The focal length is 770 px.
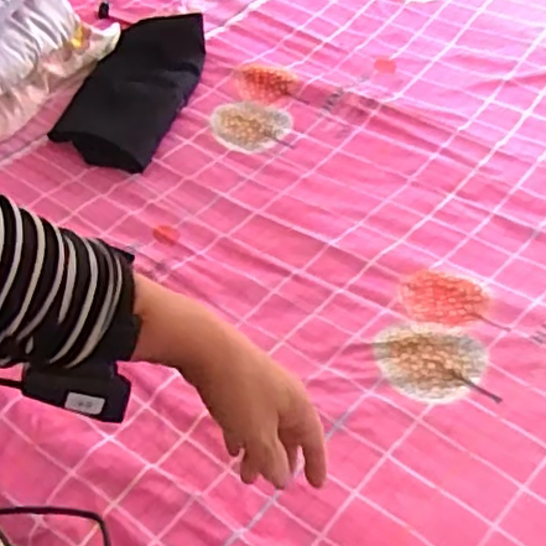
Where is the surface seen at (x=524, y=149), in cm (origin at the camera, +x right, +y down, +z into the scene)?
(44.8, -22.8, 144.4)

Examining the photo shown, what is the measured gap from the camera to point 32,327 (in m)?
0.45

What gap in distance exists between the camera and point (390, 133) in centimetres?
146.0

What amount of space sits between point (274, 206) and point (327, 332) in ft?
0.91

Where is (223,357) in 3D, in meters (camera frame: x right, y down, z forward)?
(-0.034, 0.054, 0.516)

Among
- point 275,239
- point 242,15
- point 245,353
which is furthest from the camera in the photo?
point 242,15

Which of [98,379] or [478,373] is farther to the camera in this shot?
[478,373]

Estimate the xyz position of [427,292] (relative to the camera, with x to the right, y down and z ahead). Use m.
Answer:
(0.232, 0.026, 1.234)

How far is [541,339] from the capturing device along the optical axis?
1196 millimetres

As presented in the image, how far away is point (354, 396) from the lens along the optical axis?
112.4 cm

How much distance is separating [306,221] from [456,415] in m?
0.40

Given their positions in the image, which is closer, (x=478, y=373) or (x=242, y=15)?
(x=478, y=373)

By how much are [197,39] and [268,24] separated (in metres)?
0.18

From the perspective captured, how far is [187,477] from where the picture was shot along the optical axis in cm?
103.9

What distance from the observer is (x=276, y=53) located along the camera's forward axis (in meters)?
1.62

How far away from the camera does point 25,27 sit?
139.5cm

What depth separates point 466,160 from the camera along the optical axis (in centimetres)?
142.0

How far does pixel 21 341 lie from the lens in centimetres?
45.2

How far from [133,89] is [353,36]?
51.3 centimetres

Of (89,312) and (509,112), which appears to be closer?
(89,312)

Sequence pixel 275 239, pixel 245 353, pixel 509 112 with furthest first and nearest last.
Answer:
pixel 509 112
pixel 275 239
pixel 245 353

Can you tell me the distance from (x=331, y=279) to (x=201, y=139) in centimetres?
40.5

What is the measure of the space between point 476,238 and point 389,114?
31.8 cm
